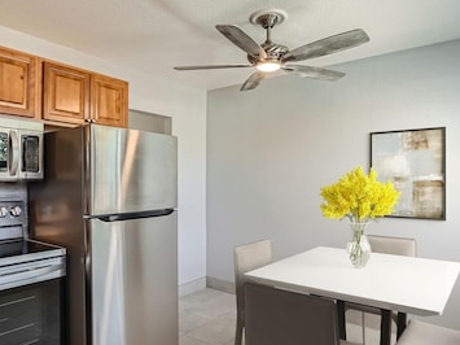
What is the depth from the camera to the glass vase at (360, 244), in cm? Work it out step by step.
Opposite edges: (359, 221), (359, 268)
True size across the view ≈ 27.7 cm
Size in the image = 268 − 221 = 47 px
Focal length ≈ 350 px
Distance = focal length × true size / size in the image = 350 × 27.7 / 47 = 206.3 cm
